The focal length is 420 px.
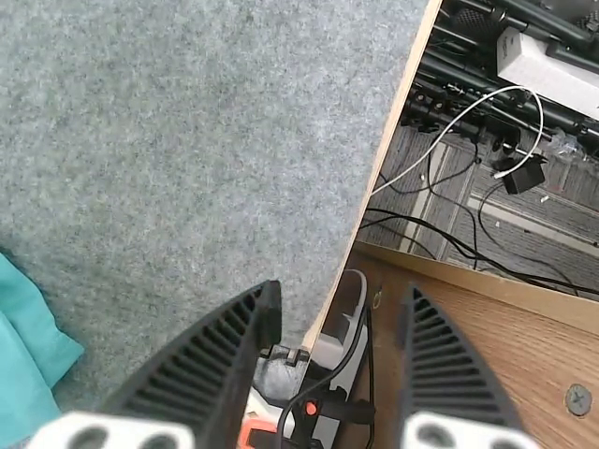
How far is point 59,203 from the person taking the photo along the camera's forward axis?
230 millimetres

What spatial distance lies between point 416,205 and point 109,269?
87.0cm

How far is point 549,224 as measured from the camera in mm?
1056

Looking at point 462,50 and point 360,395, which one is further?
point 462,50

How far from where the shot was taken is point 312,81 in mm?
253

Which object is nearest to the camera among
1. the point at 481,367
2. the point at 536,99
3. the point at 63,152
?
the point at 481,367

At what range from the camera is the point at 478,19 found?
0.877 metres

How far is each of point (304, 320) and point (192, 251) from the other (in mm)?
78

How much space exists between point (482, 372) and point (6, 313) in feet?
0.828

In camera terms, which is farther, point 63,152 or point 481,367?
point 63,152

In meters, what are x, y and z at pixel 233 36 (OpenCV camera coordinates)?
(-0.044, -0.110, 0.247)

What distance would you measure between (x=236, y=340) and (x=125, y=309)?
0.543 ft

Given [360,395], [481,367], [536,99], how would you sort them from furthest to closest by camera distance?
[536,99], [360,395], [481,367]

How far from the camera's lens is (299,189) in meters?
0.243

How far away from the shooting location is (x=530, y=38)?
84.6cm

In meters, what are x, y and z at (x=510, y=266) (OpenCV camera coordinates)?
(0.504, 0.103, 1.057)

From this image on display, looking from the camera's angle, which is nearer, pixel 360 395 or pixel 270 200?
pixel 270 200

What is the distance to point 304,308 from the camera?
24.8cm

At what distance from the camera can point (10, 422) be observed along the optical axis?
238 millimetres

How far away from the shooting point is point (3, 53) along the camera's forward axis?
22.9 centimetres

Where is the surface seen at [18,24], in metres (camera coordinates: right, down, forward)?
(-0.159, -0.110, 0.229)

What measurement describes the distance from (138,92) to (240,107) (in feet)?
0.187

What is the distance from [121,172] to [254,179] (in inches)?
2.87
